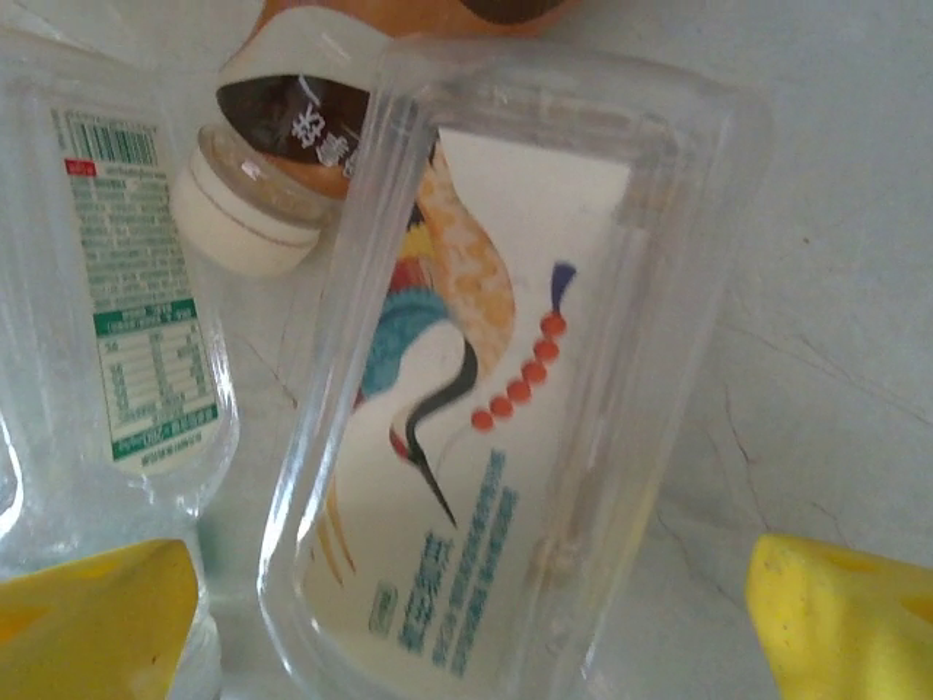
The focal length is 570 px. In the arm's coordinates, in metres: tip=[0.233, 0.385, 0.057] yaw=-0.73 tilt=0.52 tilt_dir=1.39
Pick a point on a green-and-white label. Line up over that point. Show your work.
Green-and-white label: at (131, 321)
Spot straight below the gripper: (468, 568)
Gap right in the image ≈ -0.073 m
Gap up in the image ≈ 0.042 m
Image right, in the arm's axes = (cos(yaw), sin(yaw)) = (cos(-0.73), sin(-0.73)) = (0.745, -0.667)
Image up, in the arm's axes = (-sin(yaw), cos(yaw)) = (0.667, 0.745)
Move = gap right × image right + gap up × image up = -0.073 × (0.745, -0.667) + 0.042 × (0.667, 0.745) = (-0.026, 0.080) m
New position = tip + move = (0.233, 0.385) + (-0.026, 0.080) = (0.207, 0.465) m
Length of the move = √((-0.026)² + 0.080²) = 0.084 m
Lined up already (within 0.02 m)? 0.084 ≥ 0.02, so no
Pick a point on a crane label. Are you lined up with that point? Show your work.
Crane label: at (496, 394)
Spot straight below the gripper: (468, 568)
Gap right in the image ≈ 0.009 m
Gap up in the image ≈ 0.030 m
Image right, in the arm's axes = (cos(yaw), sin(yaw)) = (cos(-0.73), sin(-0.73)) = (0.745, -0.667)
Image up, in the arm's axes = (-sin(yaw), cos(yaw)) = (0.667, 0.745)
Move = gap right × image right + gap up × image up = 0.009 × (0.745, -0.667) + 0.030 × (0.667, 0.745) = (0.027, 0.016) m
New position = tip + move = (0.233, 0.385) + (0.027, 0.016) = (0.260, 0.401) m
Length of the move = √(0.027² + 0.016²) = 0.031 m
Lined up (within 0.02 m)? 0.031 ≥ 0.02, so no
